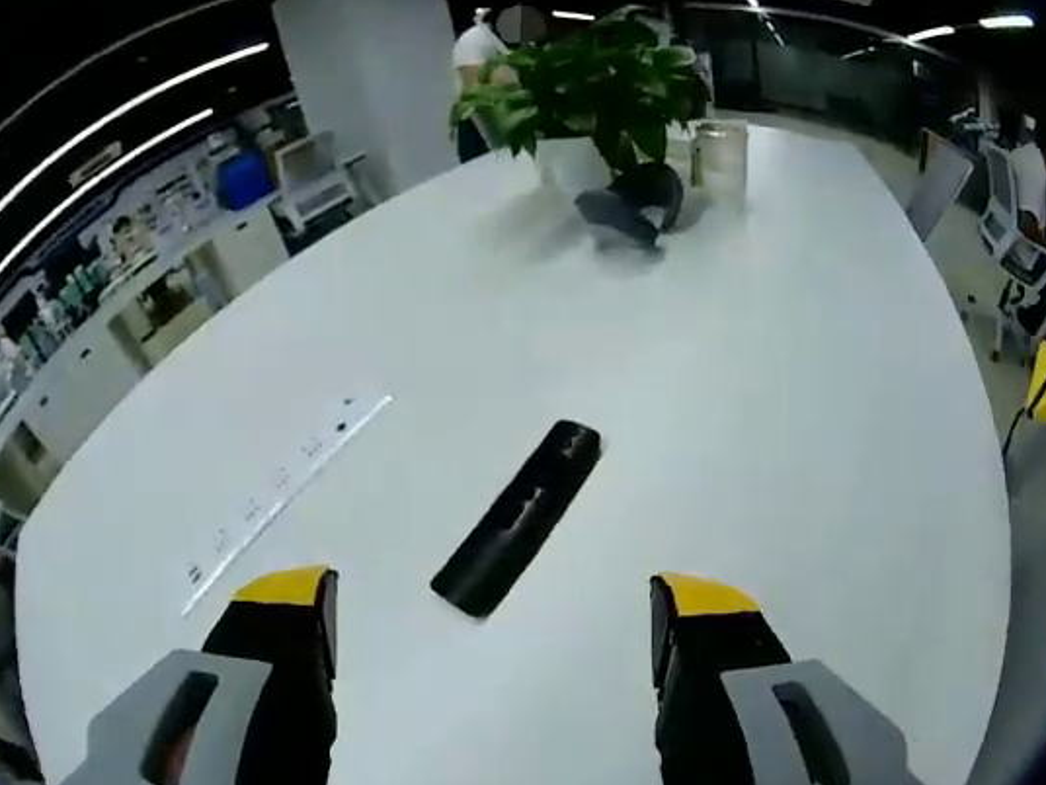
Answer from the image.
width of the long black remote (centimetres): 3.9
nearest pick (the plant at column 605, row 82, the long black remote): long black remote
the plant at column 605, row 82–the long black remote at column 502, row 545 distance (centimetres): 52.7
